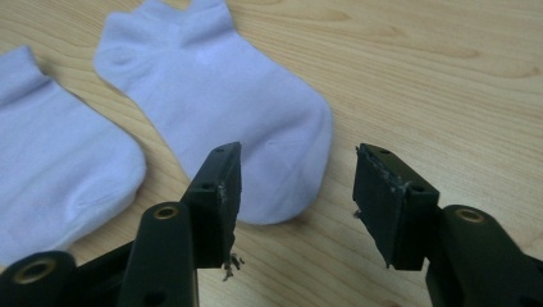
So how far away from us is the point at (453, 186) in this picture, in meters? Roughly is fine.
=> 0.14 meters
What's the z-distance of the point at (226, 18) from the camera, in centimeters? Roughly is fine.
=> 19 centimeters
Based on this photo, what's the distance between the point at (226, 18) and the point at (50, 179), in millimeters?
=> 144 millimeters
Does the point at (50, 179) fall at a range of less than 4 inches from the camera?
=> nope
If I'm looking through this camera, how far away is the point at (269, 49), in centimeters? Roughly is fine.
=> 18 centimeters
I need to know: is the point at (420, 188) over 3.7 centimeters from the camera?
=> yep
